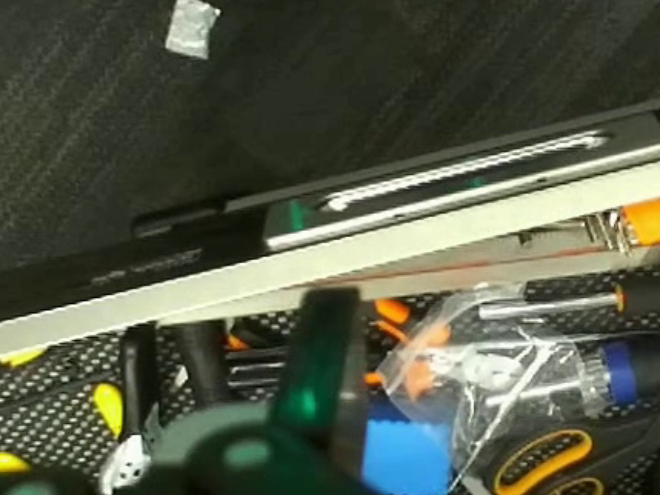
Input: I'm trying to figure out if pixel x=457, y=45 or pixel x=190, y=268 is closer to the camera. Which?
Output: Pixel x=190, y=268
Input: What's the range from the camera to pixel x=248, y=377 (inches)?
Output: 25.1 in
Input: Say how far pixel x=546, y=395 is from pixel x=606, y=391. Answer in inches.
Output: 1.4 in
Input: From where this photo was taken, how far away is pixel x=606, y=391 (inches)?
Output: 24.9 in
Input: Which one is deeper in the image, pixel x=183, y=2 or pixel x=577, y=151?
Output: Pixel x=183, y=2
